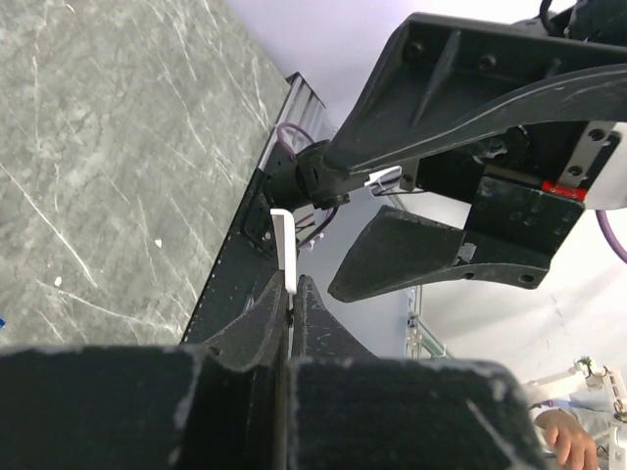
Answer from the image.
Depth of the spot at pixel (402, 130) from the viewer? A rough figure will do. -> 0.14m
Estimate, in the real 3D scene, the distance from the spot at pixel (402, 130) to the spot at pixel (216, 118). A rough figure will do. -> 0.45m
Depth of the spot at pixel (364, 117) from the viewer? A rough figure will do. -> 0.14m
Distance of the spot at pixel (348, 284) from the lens? A rough figure will do. -> 0.20m
For the spot at pixel (73, 173) and the spot at pixel (539, 243), how much farther from the camera is the first? A rough figure will do. -> 0.16m
What's the distance from my viewpoint to the spot at pixel (216, 118)? A rough figure will do. -> 0.53m
The spot at pixel (258, 222) is less than 0.38m from camera, true? -> nope
